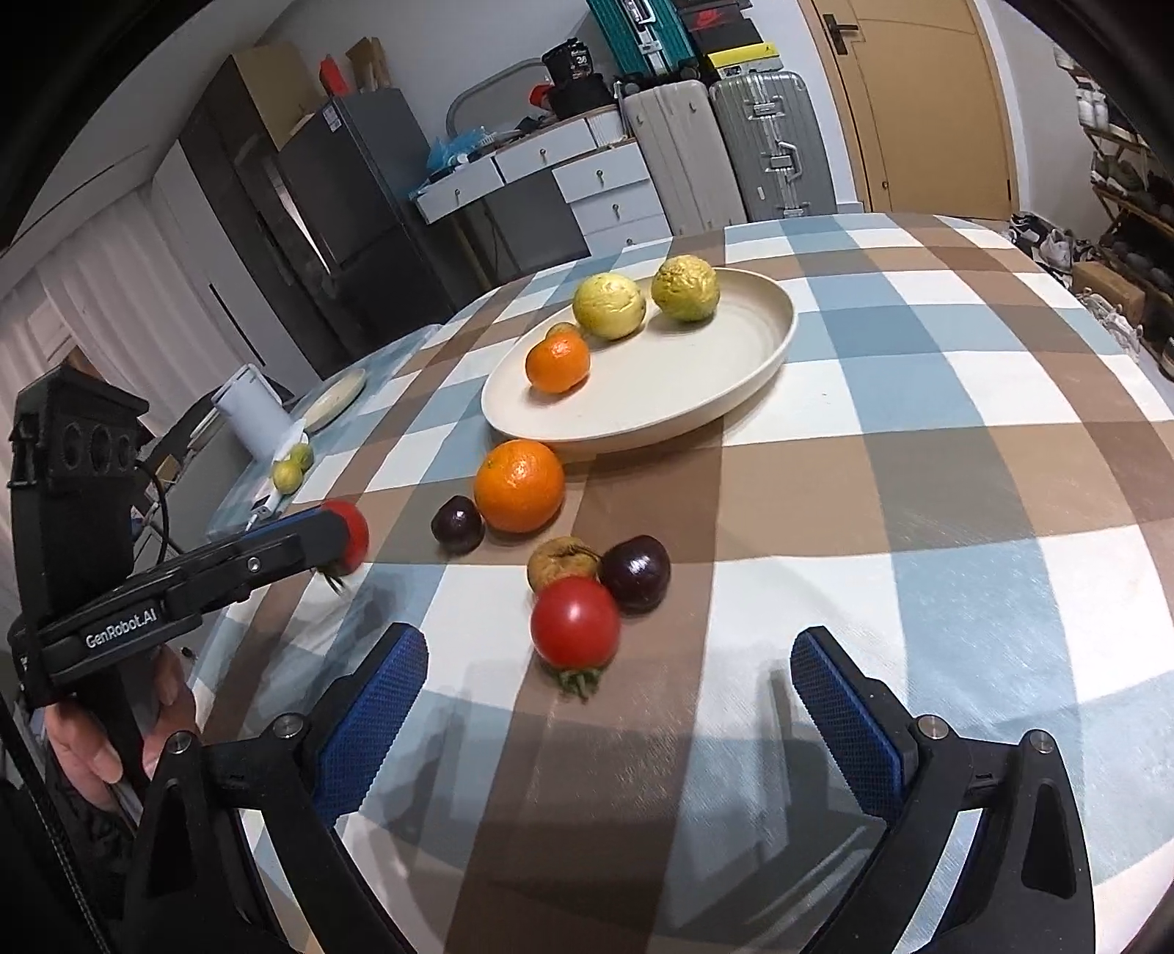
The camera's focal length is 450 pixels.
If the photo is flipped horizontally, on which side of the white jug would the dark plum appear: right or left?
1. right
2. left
2. left
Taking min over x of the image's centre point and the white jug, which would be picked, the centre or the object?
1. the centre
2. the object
2. the object
